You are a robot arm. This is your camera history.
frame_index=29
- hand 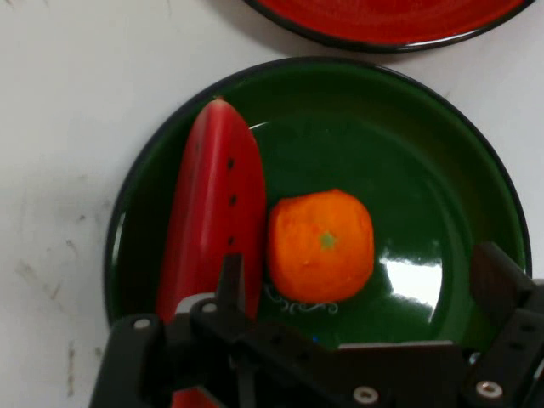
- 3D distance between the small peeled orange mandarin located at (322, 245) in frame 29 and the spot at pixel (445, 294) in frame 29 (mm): 83
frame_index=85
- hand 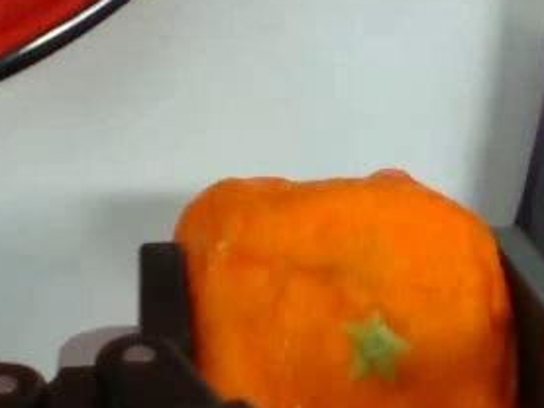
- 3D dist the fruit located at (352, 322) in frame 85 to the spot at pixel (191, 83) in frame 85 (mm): 90
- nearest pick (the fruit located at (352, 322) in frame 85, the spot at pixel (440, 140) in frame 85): fruit located at (352, 322) in frame 85
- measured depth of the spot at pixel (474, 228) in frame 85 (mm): 183
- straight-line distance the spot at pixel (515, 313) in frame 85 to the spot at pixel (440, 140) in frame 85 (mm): 79
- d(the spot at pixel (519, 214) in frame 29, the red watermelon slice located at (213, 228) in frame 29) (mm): 163
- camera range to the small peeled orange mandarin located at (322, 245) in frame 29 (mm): 237
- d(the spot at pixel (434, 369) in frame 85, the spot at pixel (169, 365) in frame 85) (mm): 46
